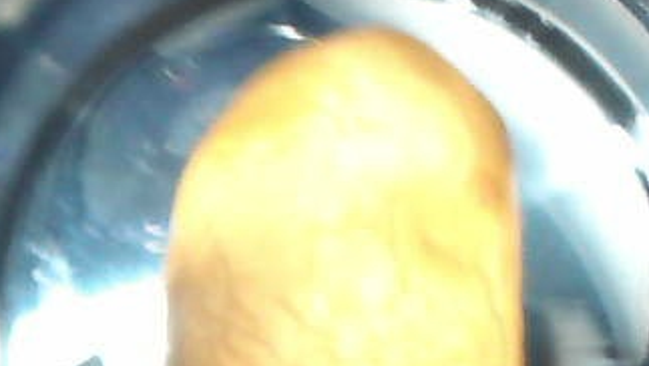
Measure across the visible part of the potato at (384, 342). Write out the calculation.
Physical span ≈ 4.4 cm
Opposite edges: (167, 342), (523, 342)
Span in pixels = 523 - 167 = 356 px
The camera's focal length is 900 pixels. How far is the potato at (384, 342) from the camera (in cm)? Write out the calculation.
Depth = focal length × physical span / span in pixels = 900 × 4.4 / 356 = 11.1 cm
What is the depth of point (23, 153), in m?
0.18
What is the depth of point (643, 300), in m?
0.18
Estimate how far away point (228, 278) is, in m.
0.11
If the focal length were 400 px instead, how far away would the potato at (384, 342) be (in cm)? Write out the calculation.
Depth = focal length × physical span / span in pixels = 400 × 4.4 / 356 = 4.9 cm
